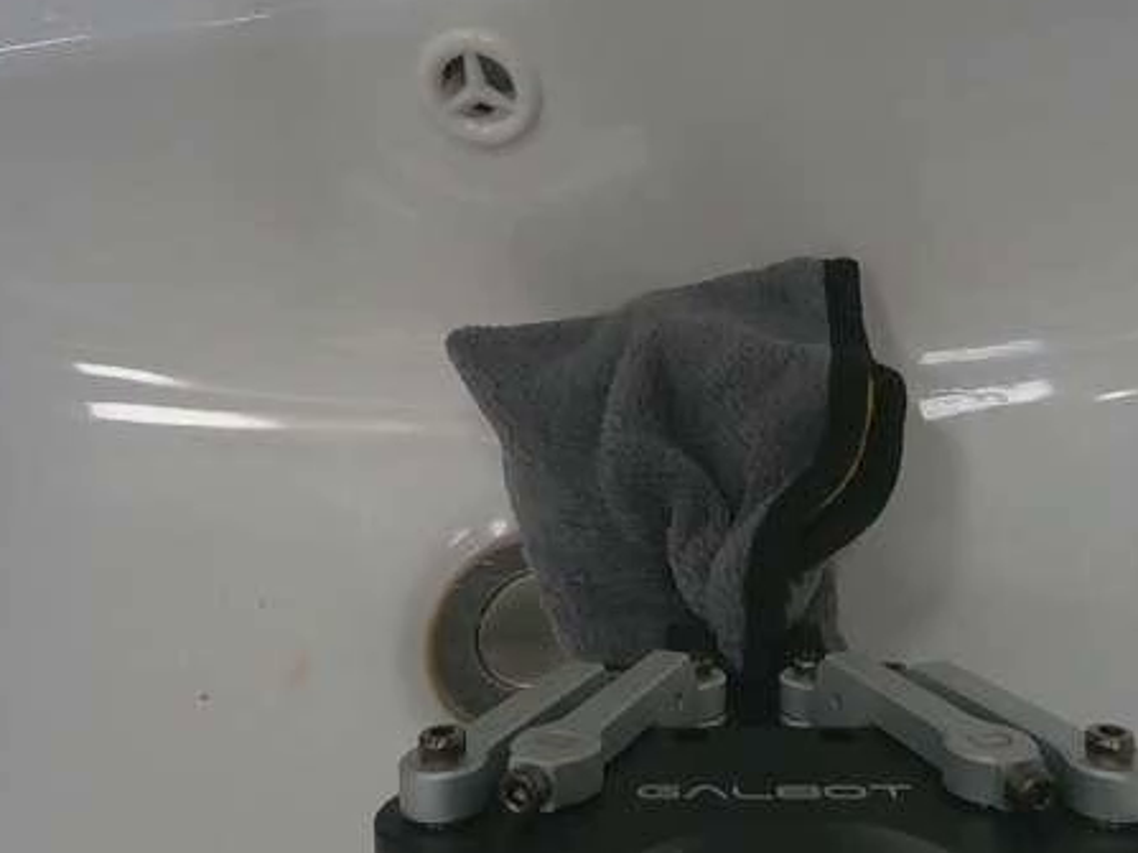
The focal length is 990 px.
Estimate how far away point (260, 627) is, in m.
0.263
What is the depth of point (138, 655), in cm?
26.3
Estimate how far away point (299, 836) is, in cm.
23.3
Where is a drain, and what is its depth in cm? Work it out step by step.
Pixel: (479, 85)
Endpoints: (443, 37), (511, 138)
Size in the image = √((511 − 443)² + (138 − 37)²) = 122 px
True size ≈ 2.5 cm
Distance = focal length × true size / size in the image = 990 × 2.5 / 122 = 20.3 cm
